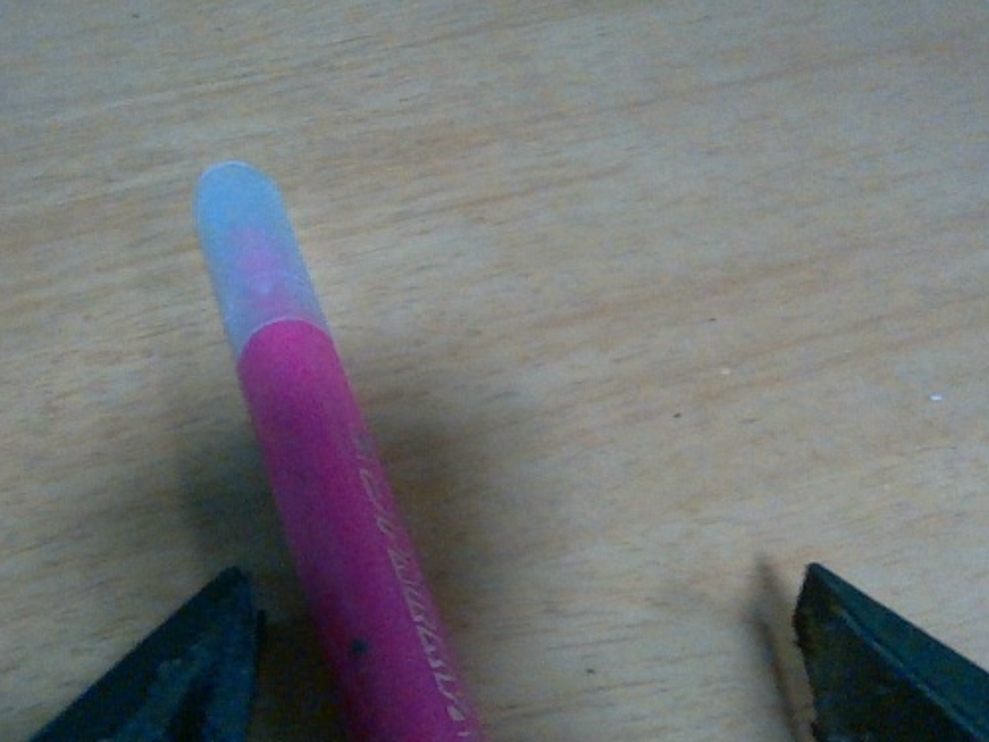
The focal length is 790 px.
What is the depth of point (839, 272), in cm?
14.3
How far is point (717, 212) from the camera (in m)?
0.150
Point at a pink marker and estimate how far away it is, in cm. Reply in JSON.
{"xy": [362, 580], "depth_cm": 9.9}
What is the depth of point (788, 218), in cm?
15.0
